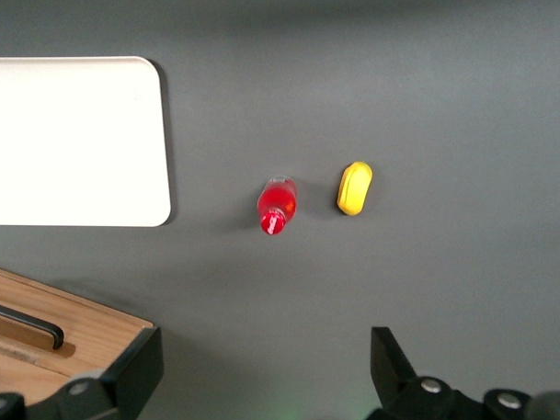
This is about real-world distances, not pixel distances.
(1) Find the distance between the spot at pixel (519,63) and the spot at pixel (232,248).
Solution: approx 52.8 centimetres
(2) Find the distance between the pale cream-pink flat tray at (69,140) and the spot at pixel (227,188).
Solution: approx 26.6 centimetres
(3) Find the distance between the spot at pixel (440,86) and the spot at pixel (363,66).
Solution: approx 12.0 centimetres
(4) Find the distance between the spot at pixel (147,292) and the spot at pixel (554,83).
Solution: approx 73.9 centimetres
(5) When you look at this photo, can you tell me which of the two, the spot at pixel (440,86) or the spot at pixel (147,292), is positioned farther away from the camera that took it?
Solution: I think the spot at pixel (147,292).
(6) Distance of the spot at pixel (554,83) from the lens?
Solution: 52.2 centimetres from the camera.
